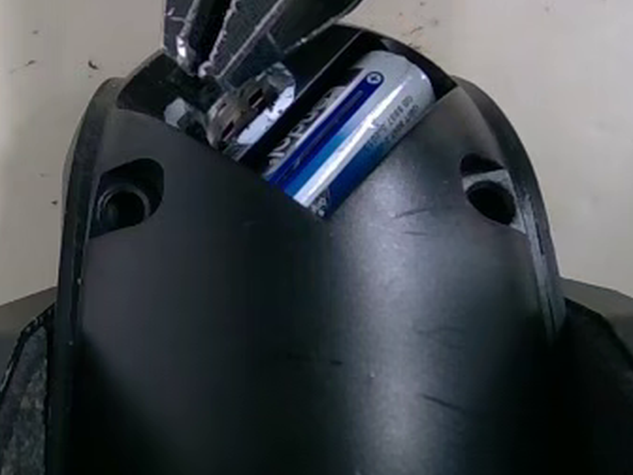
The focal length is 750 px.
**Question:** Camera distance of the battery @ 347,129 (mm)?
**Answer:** Depth: 88 mm.

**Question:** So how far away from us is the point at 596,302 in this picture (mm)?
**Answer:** 88 mm from the camera.

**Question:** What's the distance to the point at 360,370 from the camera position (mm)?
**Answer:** Around 79 mm.

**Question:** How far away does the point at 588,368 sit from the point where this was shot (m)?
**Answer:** Approximately 0.081 m.

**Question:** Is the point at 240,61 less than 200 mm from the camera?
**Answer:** yep

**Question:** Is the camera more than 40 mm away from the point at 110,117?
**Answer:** yep

